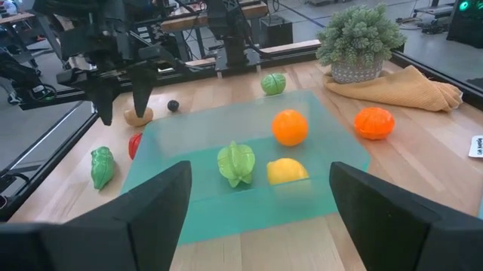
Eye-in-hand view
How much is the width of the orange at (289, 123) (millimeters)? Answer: About 51 millimetres.
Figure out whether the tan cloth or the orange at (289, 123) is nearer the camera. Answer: That's the orange.
